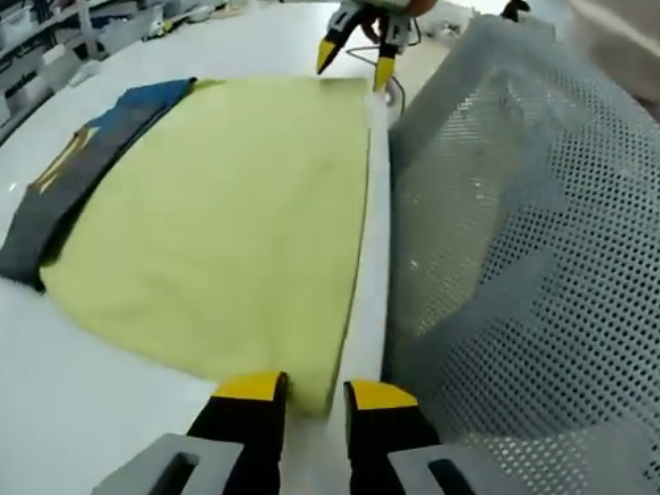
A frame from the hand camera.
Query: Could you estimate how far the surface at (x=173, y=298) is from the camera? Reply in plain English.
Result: Measured from the camera, the surface at (x=173, y=298) is 15 centimeters away.
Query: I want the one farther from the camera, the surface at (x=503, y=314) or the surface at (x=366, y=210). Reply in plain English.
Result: Comparing the surface at (x=503, y=314) with the surface at (x=366, y=210), the object at greater depth is the surface at (x=366, y=210).
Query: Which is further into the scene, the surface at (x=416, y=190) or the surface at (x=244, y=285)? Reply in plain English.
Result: As for the surface at (x=416, y=190) and the surface at (x=244, y=285), the farther away is the surface at (x=416, y=190).
